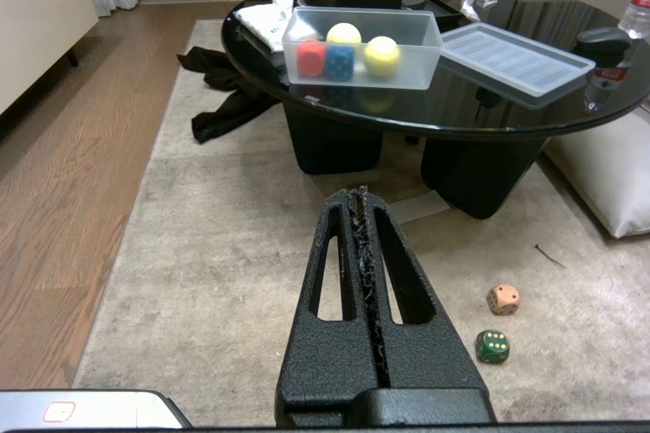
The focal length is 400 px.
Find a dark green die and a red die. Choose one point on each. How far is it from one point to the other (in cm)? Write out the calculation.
Dark green die: pixel (493, 346), depth ≈ 71.7 cm
Red die: pixel (311, 52), depth ≈ 62.3 cm
Gap across the image ≈ 59.9 cm
Depth gap = 71.7 − 62.3 = 9.4 cm
Total distance = √(gap across the image² + depth gap²) = √(59.9² + 9.4²) = 60.6 cm
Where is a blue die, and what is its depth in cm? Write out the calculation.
Location: (340, 55)
Edges: (339, 80), (340, 46)
Size in the image = √((340 − 339)² + (80 − 46)²) = 34 px
Physical size ≈ 5.3 cm
Distance from the camera = focal length × physical size ÷ size in the image = 400 × 5.3 ÷ 34 = 62.4 cm
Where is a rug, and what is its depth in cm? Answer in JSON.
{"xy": [602, 328], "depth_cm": 79.8}
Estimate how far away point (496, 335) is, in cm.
72.8
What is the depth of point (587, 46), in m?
0.755
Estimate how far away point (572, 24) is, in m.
0.868
